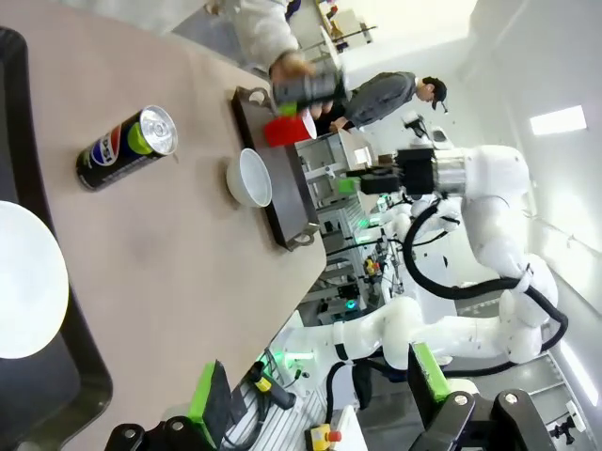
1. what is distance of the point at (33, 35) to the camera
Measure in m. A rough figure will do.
0.26 m
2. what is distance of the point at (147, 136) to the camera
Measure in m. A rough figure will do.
0.29 m
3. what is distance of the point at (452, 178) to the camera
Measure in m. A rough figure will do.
0.51 m
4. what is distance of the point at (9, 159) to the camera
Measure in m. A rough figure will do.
0.24 m
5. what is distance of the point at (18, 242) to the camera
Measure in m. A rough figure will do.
0.22 m
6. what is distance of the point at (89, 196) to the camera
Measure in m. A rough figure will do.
0.35 m
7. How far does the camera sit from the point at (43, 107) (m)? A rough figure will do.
0.29 m
